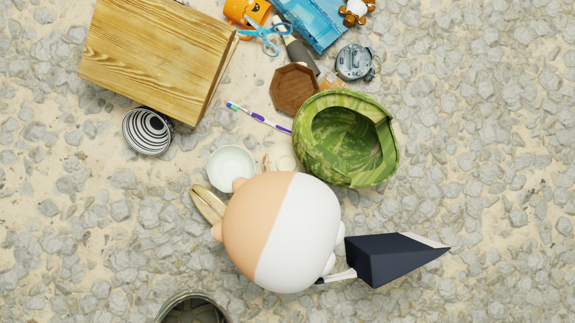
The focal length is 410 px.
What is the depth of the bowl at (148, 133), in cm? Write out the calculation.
Edges: (121, 130), (174, 130)
Physical size parallel to the image plane: about 12.6 cm
Size in the image = 174 - 121 = 53 px
Distance from the camera = focal length * physical size / size in the image = 410 * 12.6 / 53 = 97.5 cm
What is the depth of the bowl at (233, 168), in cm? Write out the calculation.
Edges: (206, 168), (255, 168)
Physical size parallel to the image plane: about 12.1 cm
Size in the image = 255 - 206 = 49 px
Distance from the camera = focal length * physical size / size in the image = 410 * 12.1 / 49 = 101.2 cm
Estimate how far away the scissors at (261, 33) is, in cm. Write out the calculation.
Edges: (237, 30), (278, 54)
Physical size parallel to the image plane: about 11.6 cm
Size in the image = sqrt((278 - 237)^2 + (54 - 30)^2) = 48 px
Distance from the camera = focal length * physical size / size in the image = 410 * 11.6 / 48 = 99.1 cm
